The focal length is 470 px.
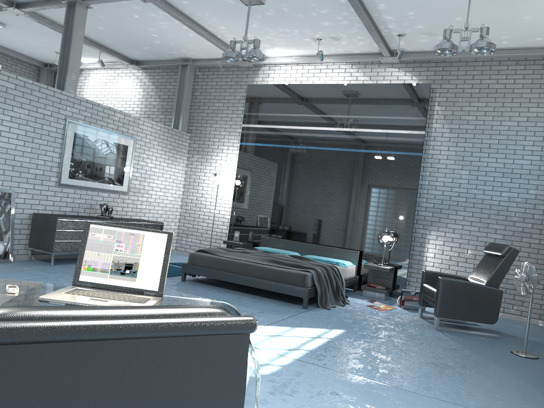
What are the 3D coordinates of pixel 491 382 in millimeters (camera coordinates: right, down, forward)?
(1762, 1437, 3788)

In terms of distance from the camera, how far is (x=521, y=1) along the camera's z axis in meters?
5.63

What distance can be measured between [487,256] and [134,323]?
6.16 m

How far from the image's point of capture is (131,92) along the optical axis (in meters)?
10.6

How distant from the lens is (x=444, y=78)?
7624mm

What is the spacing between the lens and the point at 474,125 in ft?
24.2

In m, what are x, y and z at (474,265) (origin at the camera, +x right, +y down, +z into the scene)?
(3.11, 0.94, 7.24)

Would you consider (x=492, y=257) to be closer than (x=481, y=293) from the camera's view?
No

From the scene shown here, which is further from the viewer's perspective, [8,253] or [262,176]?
[262,176]

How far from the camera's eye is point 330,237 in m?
8.13

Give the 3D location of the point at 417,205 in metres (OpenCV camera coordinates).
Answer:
(2.37, 0.03, 7.67)

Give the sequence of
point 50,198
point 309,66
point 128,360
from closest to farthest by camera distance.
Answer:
point 128,360
point 50,198
point 309,66

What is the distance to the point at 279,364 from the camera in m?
3.56

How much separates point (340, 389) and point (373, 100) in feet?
18.9

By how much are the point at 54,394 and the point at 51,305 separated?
115cm

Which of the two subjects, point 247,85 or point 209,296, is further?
point 247,85

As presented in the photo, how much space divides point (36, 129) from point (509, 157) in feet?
22.8

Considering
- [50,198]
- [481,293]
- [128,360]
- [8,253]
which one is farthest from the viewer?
[50,198]

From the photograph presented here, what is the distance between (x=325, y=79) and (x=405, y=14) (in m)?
2.37

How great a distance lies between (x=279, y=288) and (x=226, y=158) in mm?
4099

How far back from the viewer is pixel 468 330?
5.78 meters

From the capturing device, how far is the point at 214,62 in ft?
30.8

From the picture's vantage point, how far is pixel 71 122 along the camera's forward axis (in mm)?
7114
